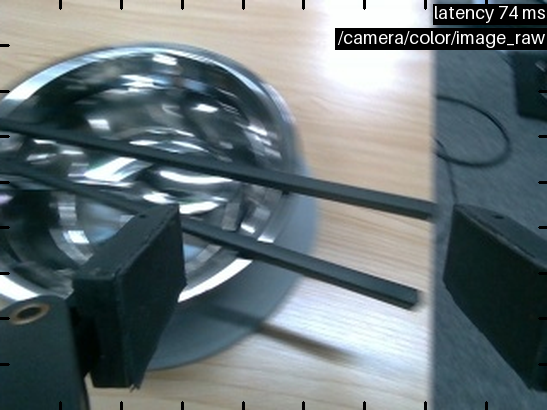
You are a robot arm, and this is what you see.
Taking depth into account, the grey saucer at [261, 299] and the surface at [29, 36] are 24.9 centimetres apart.
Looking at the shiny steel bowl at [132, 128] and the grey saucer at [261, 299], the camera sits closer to the grey saucer.
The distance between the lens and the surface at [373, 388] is 15.5 centimetres.
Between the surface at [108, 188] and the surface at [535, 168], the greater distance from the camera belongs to the surface at [535, 168].
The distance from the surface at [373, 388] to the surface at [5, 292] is 14.2 centimetres.
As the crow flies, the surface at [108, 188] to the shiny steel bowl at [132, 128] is 3.6 centimetres.
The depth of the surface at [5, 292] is 12.2 centimetres.
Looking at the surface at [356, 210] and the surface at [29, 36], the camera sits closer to the surface at [356, 210].
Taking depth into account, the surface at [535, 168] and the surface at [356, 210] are 106.6 centimetres apart.
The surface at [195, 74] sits 18.7 centimetres from the camera.
